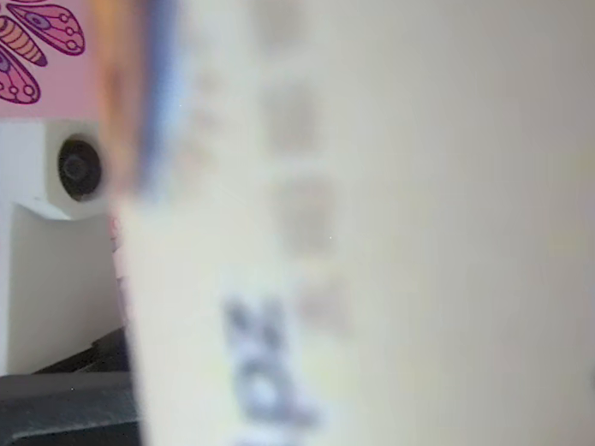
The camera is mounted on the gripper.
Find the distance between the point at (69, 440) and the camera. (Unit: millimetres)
171 mm
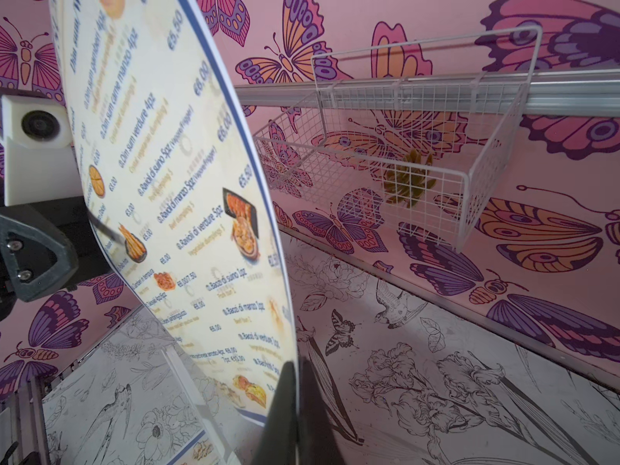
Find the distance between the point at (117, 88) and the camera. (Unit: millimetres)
103 mm
